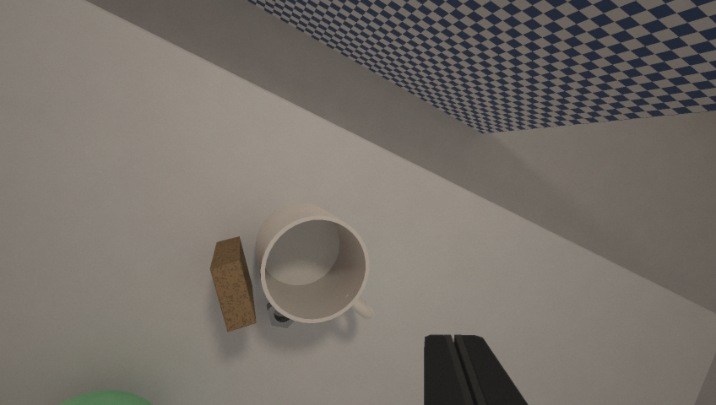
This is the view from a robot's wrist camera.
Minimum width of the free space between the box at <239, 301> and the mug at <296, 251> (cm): 1 centimeter
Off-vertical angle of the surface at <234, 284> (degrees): 90°
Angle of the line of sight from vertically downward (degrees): 18°
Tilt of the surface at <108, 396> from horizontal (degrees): 81°
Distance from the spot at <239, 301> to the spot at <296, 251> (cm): 10 centimeters
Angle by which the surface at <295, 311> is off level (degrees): 90°
